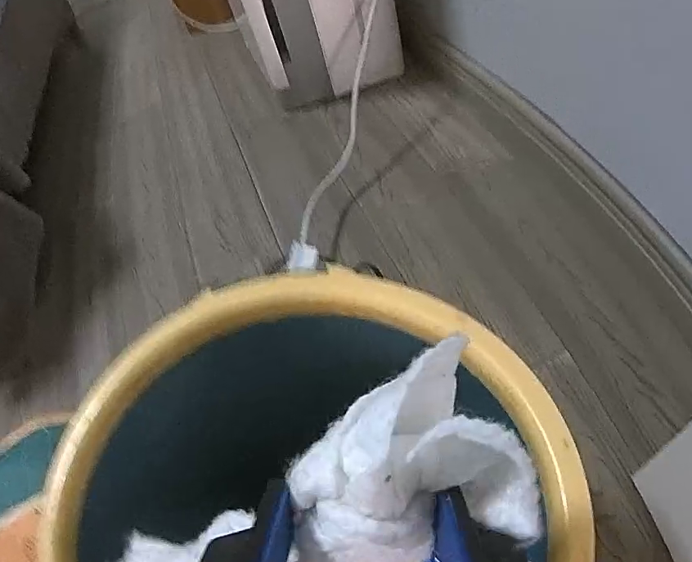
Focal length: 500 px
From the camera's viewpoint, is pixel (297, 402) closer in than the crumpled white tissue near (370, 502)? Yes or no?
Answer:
no
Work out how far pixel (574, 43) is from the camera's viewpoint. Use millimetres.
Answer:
The camera is 479 millimetres from pixel (574, 43).
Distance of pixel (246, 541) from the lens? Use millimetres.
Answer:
About 82 millimetres.
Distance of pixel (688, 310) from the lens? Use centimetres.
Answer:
It's roughly 44.3 centimetres from the lens.
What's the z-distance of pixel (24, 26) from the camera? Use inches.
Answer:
I'd say 41.1 inches.
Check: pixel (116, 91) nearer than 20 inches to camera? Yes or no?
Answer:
no
